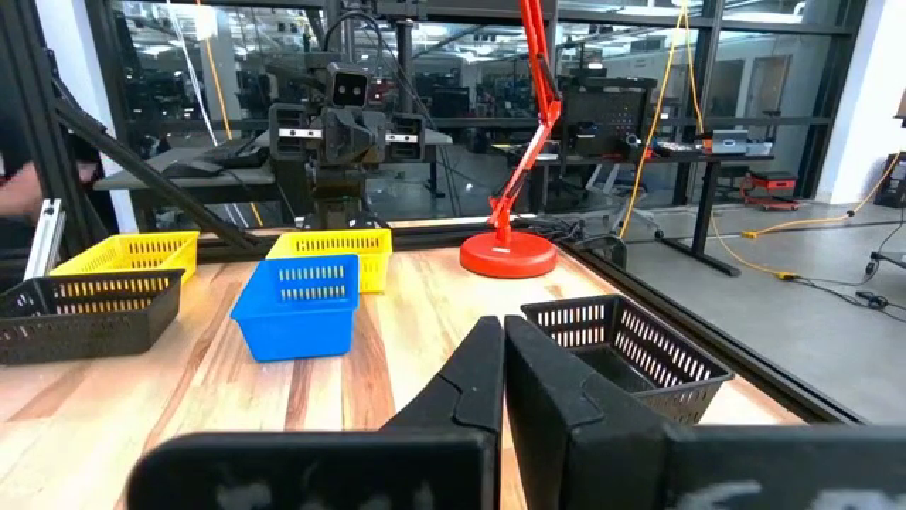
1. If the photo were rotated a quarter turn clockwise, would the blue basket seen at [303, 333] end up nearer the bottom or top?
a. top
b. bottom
a
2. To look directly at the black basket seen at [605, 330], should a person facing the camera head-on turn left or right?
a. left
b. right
a
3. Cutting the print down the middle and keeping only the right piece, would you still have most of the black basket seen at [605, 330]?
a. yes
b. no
a
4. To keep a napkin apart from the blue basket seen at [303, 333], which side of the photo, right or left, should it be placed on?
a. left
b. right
b
